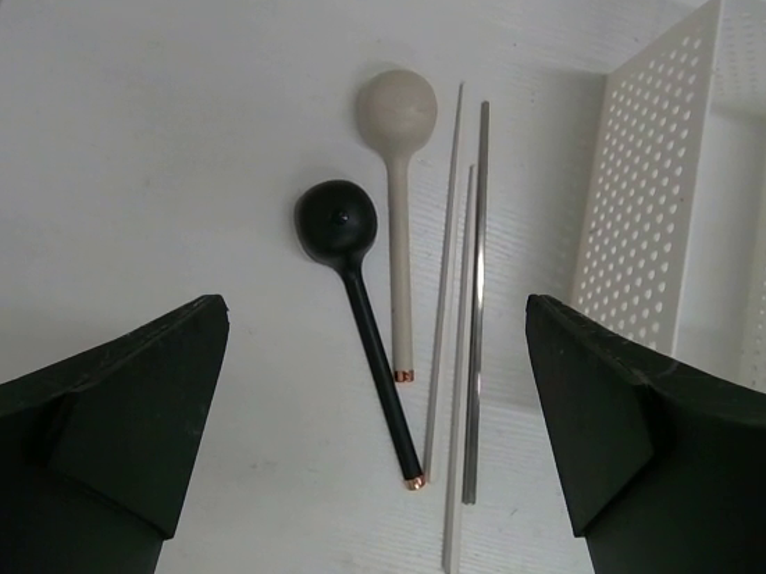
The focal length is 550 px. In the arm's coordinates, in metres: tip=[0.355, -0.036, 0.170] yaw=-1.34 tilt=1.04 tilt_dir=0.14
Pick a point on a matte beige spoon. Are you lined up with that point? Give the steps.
Matte beige spoon: at (399, 205)
Where the gripper would land if it went straight down: (337, 317)
Error right in the image ≈ 0.035 m
Error up in the image ≈ 0.065 m
Image right, in the arm's axes = (cos(yaw), sin(yaw)) = (cos(-1.34), sin(-1.34)) = (0.229, -0.973)
Image up, in the arm's axes = (-sin(yaw), cos(yaw)) = (0.973, 0.229)
Move = error right · image right + error up · image up = 0.035 · (0.229, -0.973) + 0.065 · (0.973, 0.229) = (0.071, -0.019) m
New position = tip + move = (0.355, -0.036) + (0.071, -0.019) = (0.426, -0.055) m
Distance to move = √(0.071² + (-0.019)²) = 0.073 m
Lined up (within 0.02 m)? 0.073 ≥ 0.02, so no
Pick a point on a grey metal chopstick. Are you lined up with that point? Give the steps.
Grey metal chopstick: at (476, 310)
Where the gripper would land if it went straight down: (337, 317)
Error right in the image ≈ 0.080 m
Error up in the image ≈ 0.004 m
Image right, in the arm's axes = (cos(yaw), sin(yaw)) = (cos(-1.34), sin(-1.34)) = (0.229, -0.973)
Image up, in the arm's axes = (-sin(yaw), cos(yaw)) = (0.973, 0.229)
Move = error right · image right + error up · image up = 0.080 · (0.229, -0.973) + 0.004 · (0.973, 0.229) = (0.022, -0.077) m
New position = tip + move = (0.355, -0.036) + (0.022, -0.077) = (0.377, -0.113) m
Distance to move = √(0.022² + (-0.077)²) = 0.080 m
Lined up (within 0.02 m)? 0.080 ≥ 0.02, so no
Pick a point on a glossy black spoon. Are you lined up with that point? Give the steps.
Glossy black spoon: at (363, 321)
Where the gripper would land if it went straight down: (337, 317)
Error right in the image ≈ 0.014 m
Error up in the image ≈ -0.002 m
Image right, in the arm's axes = (cos(yaw), sin(yaw)) = (cos(-1.34), sin(-1.34)) = (0.229, -0.973)
Image up, in the arm's axes = (-sin(yaw), cos(yaw)) = (0.973, 0.229)
Move = error right · image right + error up · image up = 0.014 · (0.229, -0.973) + (-0.002) · (0.973, 0.229) = (0.001, -0.014) m
New position = tip + move = (0.355, -0.036) + (0.001, -0.014) = (0.356, -0.050) m
Distance to move = √(0.001² + (-0.014)²) = 0.014 m
Lined up (within 0.02 m)? 0.014 < 0.02, so yes
